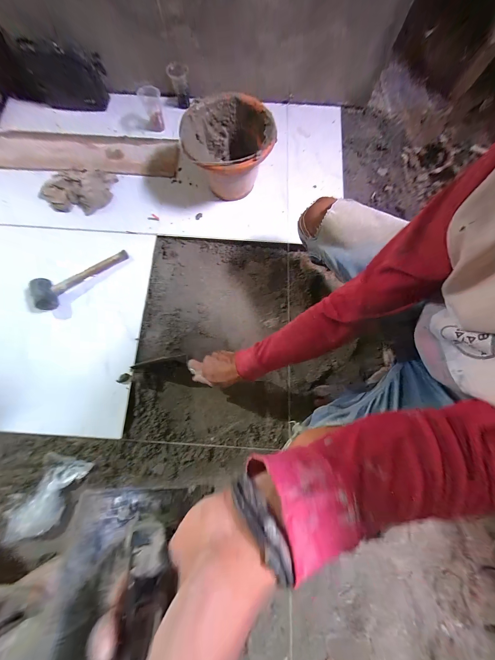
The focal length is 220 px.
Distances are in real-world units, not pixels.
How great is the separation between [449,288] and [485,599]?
2.811 feet

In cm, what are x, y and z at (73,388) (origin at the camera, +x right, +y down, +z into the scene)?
(-50.4, 16.9, 63.7)

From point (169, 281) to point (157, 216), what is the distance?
0.747ft

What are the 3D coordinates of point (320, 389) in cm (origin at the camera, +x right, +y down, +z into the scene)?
(21.1, 17.1, 63.1)

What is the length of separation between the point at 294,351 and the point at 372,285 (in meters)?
0.176

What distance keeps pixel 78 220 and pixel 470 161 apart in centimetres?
144.1

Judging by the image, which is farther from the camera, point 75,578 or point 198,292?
point 198,292

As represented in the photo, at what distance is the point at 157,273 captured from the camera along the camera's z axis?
690 millimetres

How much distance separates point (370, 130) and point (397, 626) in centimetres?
148.0

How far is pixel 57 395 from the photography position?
2.042ft

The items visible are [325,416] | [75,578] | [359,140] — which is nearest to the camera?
[75,578]

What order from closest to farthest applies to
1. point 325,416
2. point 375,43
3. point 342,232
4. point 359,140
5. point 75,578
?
point 75,578
point 325,416
point 342,232
point 375,43
point 359,140

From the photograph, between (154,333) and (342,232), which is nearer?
(342,232)

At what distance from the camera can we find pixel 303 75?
0.709m

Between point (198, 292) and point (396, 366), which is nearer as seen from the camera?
point (396, 366)

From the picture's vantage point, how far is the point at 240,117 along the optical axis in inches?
25.96

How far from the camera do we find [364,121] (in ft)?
2.595

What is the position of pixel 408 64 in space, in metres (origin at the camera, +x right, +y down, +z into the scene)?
(0.656, -1.081, 0.896)

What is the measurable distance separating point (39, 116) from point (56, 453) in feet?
4.026

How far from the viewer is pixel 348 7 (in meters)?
0.612

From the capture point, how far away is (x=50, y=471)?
57.5 centimetres

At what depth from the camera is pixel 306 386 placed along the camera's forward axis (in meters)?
0.630

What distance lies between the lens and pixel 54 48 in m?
0.710
